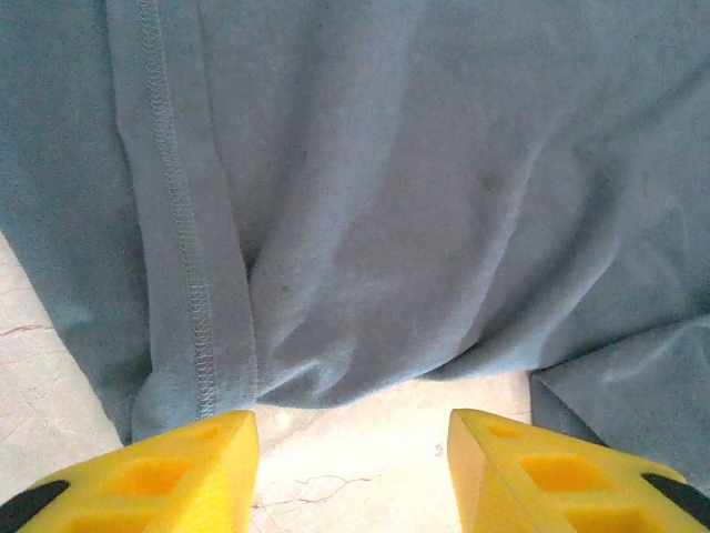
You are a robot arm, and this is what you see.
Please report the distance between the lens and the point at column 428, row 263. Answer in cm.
about 20.1 cm
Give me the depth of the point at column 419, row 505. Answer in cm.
about 20.7 cm
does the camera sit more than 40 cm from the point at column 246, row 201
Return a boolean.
false
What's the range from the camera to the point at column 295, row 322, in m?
about 0.181 m
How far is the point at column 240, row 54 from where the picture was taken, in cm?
about 16.9 cm
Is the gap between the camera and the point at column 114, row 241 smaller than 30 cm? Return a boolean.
true
